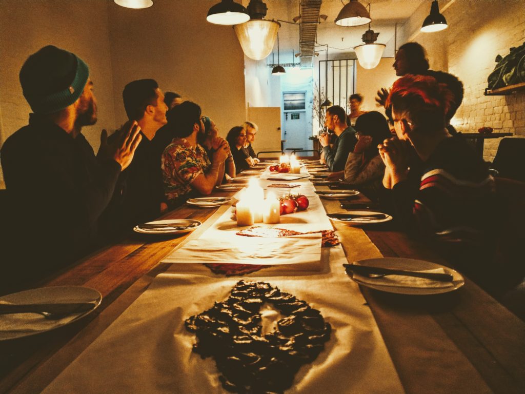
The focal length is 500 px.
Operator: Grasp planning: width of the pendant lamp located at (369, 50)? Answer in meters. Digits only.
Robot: 0.28
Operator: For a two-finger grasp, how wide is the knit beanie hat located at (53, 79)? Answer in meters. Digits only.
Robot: 0.20
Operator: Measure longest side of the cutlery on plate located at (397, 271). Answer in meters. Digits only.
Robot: 0.22
